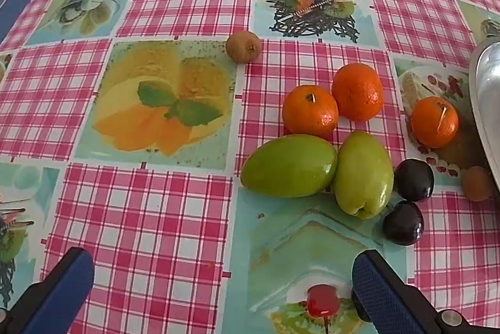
<question>If the small brown fruit at [244, 47] were pushed sideways until it fit snugly against the dark cherry at [413, 180], which way would it travel in the photo, right or left?</question>
<answer>right</answer>
<question>Which side border of the image, left or right, has more space between it and the dark cherry at [413, 180]?</question>
<answer>left</answer>
<question>Were the photo printed and hung upside down on a wall, which of the dark cherry at [413, 180] or the small brown fruit at [244, 47] would be seen nearer the ceiling?</question>
<answer>the dark cherry</answer>
